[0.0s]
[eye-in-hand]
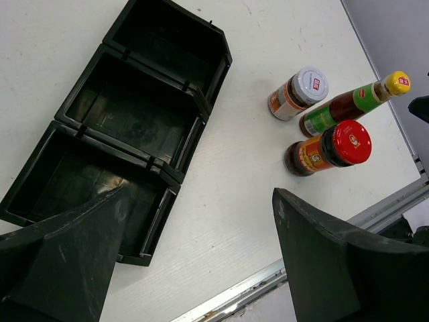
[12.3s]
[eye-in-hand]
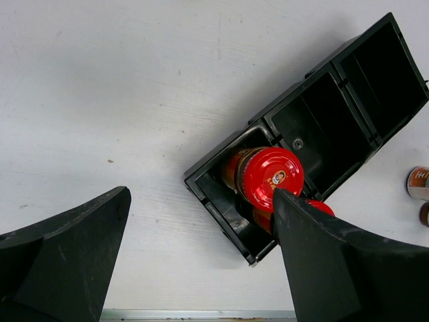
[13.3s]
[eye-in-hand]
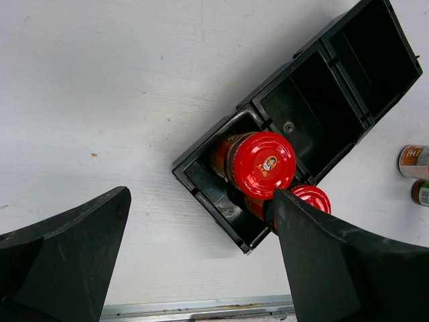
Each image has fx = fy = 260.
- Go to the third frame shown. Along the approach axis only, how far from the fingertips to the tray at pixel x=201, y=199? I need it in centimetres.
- 7.5 cm.
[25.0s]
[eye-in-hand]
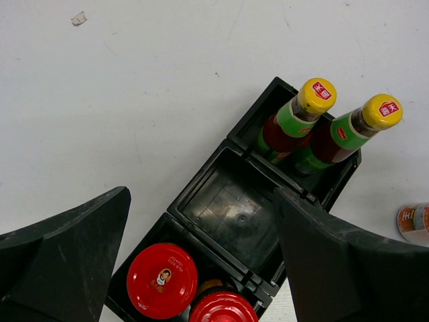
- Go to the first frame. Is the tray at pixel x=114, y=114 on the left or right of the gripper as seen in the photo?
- Left.
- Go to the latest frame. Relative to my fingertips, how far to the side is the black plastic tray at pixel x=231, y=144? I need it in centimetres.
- 3.3 cm right.
